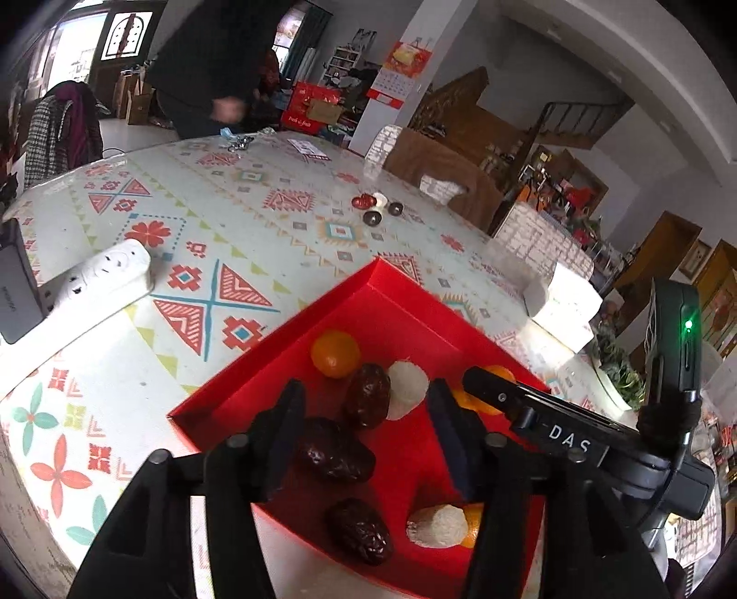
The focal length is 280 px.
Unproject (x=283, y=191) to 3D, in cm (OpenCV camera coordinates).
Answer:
(-12.4, -17.7, 38.3)

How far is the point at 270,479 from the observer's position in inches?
2.58

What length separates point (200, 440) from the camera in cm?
12.8

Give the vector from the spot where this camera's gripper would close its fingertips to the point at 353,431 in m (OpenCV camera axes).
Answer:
(-0.009, 0.045, 0.046)

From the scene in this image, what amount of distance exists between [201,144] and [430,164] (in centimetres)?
68.1

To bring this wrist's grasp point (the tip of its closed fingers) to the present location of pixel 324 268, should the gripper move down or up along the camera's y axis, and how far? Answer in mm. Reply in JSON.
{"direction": "up", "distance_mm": 78}

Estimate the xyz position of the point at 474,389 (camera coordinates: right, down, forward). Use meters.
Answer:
(0.069, 0.051, 0.169)

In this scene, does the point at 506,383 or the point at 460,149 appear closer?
the point at 506,383

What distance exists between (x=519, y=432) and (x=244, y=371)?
152 millimetres

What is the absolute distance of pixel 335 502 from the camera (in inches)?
5.42

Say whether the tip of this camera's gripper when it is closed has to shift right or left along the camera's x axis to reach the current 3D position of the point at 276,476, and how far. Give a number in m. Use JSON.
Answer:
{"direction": "left", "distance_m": 0.027}

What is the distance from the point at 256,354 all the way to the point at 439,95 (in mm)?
3890

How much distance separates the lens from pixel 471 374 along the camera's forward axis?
0.573 feet

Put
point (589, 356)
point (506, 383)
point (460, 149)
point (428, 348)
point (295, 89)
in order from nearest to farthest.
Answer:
point (506, 383) < point (428, 348) < point (589, 356) < point (295, 89) < point (460, 149)

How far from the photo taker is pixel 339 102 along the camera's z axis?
2156mm

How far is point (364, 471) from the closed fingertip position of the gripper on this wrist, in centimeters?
5.6

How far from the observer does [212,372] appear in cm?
16.5

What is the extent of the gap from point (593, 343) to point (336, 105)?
8.721ft

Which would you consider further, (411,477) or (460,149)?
(460,149)

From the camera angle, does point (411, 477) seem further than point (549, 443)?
Yes

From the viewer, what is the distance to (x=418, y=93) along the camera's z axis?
6.588 feet

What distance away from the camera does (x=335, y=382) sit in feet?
0.65

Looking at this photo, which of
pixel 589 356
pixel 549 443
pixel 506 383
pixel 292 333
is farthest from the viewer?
pixel 589 356

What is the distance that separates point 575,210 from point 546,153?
0.71 m

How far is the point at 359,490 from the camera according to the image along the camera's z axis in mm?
148

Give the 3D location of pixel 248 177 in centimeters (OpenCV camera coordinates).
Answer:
(-18.4, -20.7, 37.7)

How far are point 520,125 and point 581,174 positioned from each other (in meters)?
1.27
